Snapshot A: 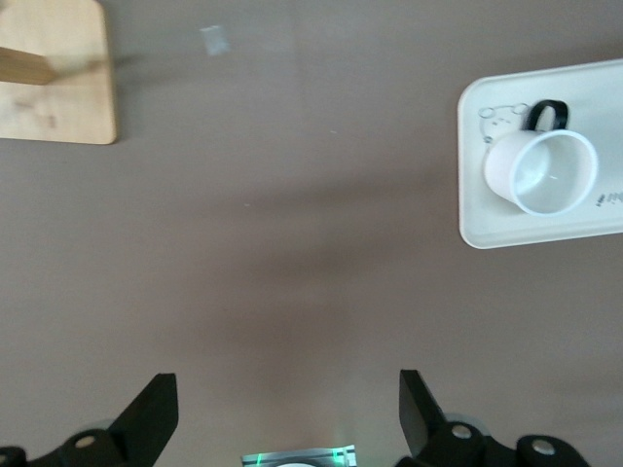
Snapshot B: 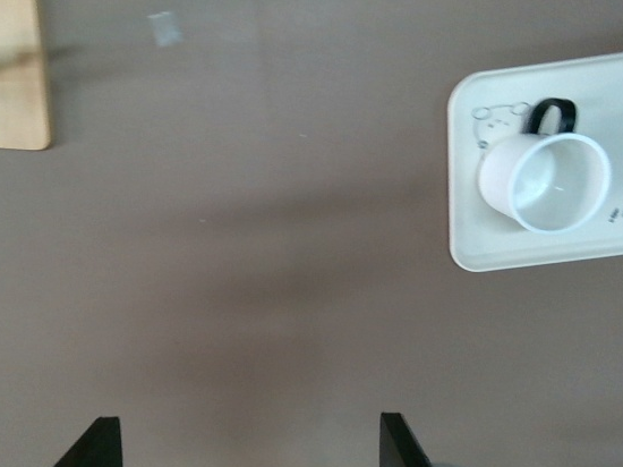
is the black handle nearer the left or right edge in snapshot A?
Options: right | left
right
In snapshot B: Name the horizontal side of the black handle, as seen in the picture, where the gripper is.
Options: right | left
left
